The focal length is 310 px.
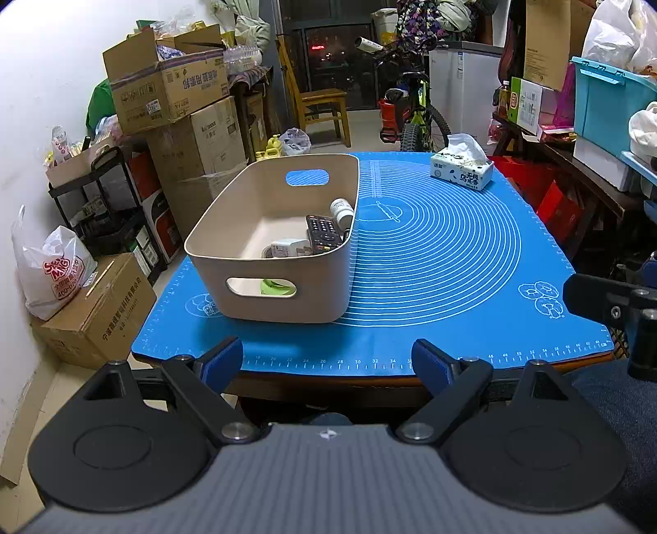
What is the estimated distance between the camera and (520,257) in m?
0.436

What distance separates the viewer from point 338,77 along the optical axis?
9.375ft

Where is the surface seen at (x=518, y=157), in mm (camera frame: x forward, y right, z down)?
(1236, 932, -555)

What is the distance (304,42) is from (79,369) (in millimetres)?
3325

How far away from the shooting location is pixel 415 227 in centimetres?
52.5

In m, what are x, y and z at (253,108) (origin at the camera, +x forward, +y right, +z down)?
(1.598, -0.449, -0.952)

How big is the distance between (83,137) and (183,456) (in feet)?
5.412

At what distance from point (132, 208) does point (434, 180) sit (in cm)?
115.1

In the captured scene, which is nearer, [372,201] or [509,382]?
[509,382]

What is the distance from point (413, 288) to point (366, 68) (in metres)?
3.227

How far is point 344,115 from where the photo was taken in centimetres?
205.2

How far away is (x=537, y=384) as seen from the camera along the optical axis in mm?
76

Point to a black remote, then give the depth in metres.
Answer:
(325,234), 0.466 metres

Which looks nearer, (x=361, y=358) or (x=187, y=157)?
(x=361, y=358)

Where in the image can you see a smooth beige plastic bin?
[271,242]

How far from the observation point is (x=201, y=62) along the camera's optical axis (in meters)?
0.919

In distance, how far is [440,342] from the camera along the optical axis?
1.115 feet

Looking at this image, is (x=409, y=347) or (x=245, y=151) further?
(x=245, y=151)

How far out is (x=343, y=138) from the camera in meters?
2.378
